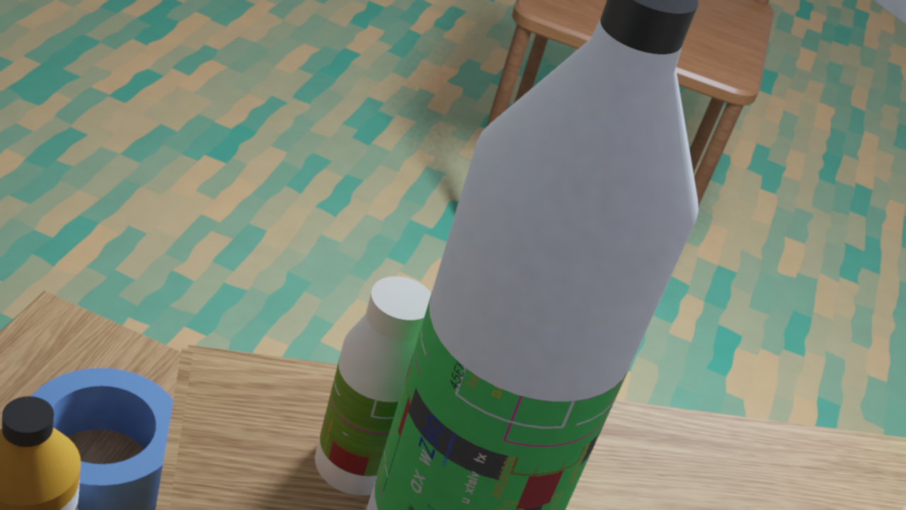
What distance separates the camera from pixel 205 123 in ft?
7.919

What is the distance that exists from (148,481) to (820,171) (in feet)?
7.466

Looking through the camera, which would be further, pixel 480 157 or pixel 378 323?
pixel 378 323

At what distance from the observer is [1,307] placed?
190.4cm

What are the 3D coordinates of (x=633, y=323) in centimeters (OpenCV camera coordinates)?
(6.9, 2.6, 46.8)

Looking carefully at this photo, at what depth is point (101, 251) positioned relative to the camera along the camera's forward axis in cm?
205.6

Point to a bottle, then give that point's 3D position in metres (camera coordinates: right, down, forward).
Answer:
(369, 384), at (-0.039, 0.061, 0.576)

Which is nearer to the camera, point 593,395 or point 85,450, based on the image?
point 593,395

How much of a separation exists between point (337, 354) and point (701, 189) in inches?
27.69

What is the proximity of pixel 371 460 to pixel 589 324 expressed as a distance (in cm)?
19.1

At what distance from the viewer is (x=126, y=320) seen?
1.945 m

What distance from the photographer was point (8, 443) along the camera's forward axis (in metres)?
0.749

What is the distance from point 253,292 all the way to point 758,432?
1.431 meters

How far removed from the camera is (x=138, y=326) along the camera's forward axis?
194.2cm

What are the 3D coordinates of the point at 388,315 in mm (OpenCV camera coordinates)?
(-29, 27, 559)

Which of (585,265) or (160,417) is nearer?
(585,265)

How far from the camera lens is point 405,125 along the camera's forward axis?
2580 mm

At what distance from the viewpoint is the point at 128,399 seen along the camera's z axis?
92.5cm
